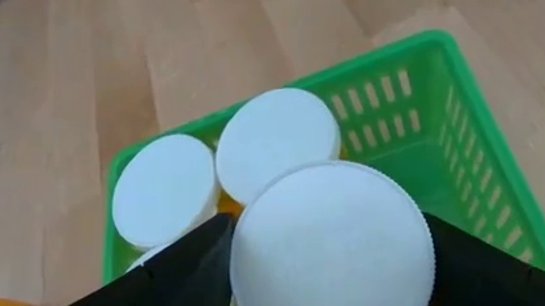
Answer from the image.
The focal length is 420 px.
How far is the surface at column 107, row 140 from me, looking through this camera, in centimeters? It's roughly 29.0 cm from the lens.
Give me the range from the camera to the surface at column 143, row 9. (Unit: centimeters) The surface at column 143, row 9 sits about 34.7 cm away.
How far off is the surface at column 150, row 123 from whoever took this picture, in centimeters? About 27.9 cm.
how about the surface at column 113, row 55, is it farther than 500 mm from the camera No
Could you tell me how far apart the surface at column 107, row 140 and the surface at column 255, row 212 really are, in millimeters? My estimate is 226 mm.
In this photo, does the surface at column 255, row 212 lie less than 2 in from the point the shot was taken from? No
